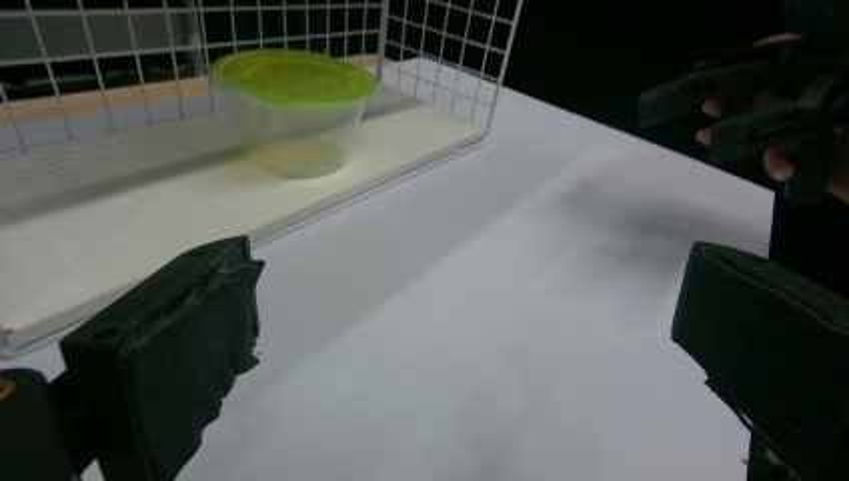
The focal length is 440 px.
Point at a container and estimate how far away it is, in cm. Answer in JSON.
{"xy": [301, 115], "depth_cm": 26.8}
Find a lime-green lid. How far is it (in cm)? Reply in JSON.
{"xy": [299, 79], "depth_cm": 31.1}
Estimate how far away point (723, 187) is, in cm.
46.5
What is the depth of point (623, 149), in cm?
50.6
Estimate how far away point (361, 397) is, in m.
0.195
